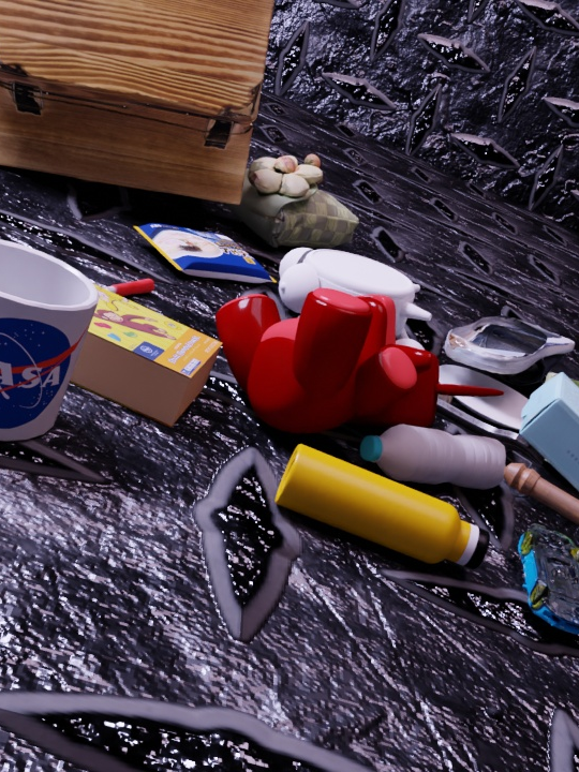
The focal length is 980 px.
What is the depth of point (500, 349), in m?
1.102
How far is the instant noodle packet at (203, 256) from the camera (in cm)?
103.6
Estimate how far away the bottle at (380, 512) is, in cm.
66.2
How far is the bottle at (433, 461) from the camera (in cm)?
78.8
